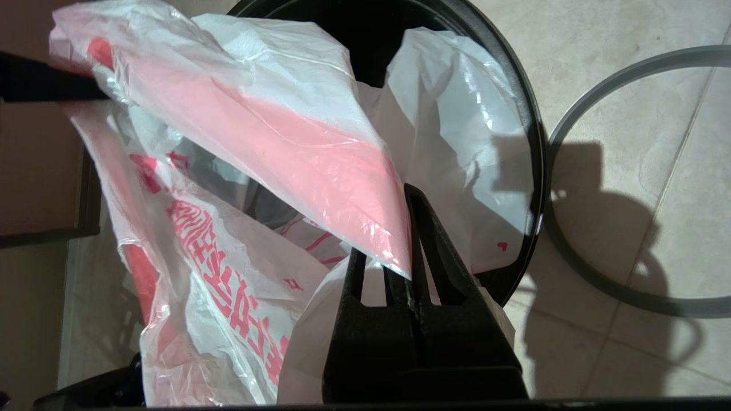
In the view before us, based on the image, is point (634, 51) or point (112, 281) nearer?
point (634, 51)

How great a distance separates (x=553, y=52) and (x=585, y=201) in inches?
6.51

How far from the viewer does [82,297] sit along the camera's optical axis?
0.798m

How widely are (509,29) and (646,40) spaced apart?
5.22 inches

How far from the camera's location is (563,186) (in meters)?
0.403

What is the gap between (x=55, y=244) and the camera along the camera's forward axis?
0.780 metres

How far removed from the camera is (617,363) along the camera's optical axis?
0.393 m

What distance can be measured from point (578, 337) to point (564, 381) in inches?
2.15

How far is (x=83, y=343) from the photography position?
0.808 meters

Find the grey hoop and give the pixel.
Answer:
[571,252]

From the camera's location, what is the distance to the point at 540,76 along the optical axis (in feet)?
1.325

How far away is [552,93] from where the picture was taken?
0.400 m

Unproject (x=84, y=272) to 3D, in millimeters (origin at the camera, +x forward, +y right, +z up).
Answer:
(793, -610, -143)

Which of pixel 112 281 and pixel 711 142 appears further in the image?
pixel 112 281

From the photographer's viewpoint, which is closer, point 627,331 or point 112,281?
point 627,331

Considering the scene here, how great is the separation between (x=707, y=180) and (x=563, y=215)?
0.127 meters

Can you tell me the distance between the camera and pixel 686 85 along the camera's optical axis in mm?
349

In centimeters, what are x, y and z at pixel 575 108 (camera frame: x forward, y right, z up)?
(38.2, 21.9, 10.2)
